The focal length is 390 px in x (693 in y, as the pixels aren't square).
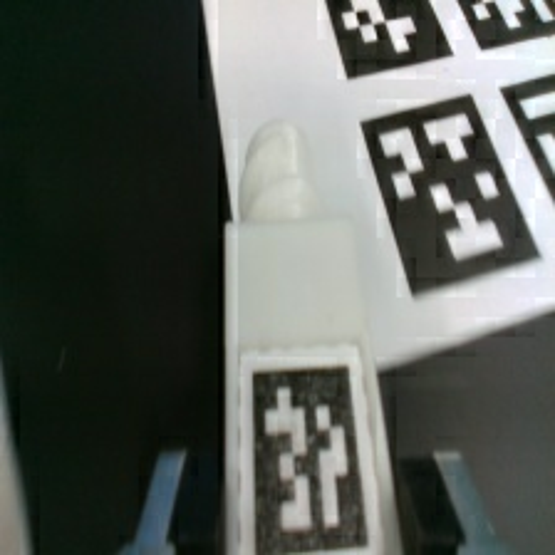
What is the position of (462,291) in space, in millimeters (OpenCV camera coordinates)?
(58, 3, 126)

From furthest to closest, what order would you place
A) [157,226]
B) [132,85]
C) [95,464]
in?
[132,85] → [157,226] → [95,464]

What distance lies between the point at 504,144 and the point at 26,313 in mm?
168

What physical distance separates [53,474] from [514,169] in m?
0.160

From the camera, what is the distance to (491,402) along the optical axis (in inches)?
4.48

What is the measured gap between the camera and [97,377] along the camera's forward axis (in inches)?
4.34

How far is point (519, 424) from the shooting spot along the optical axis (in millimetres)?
112

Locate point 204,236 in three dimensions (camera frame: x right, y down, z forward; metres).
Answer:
(-0.025, -0.007, 0.129)

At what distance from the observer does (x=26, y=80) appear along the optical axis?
150 millimetres

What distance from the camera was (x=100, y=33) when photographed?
0.162 m

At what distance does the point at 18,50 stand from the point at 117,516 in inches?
4.73

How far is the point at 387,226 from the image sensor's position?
134 millimetres

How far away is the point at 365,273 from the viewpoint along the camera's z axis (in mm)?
127

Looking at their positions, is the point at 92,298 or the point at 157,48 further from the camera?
the point at 157,48

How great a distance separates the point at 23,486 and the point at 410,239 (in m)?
0.120

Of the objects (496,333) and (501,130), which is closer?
(496,333)

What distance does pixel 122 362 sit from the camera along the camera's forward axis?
112 millimetres

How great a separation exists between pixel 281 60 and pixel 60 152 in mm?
85

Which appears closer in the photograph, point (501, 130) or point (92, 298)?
point (92, 298)

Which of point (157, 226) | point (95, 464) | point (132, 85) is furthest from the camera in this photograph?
point (132, 85)

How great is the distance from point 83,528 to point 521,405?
0.395 ft

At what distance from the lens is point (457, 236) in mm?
134

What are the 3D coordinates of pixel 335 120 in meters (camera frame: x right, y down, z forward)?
(0.021, -0.033, 0.151)
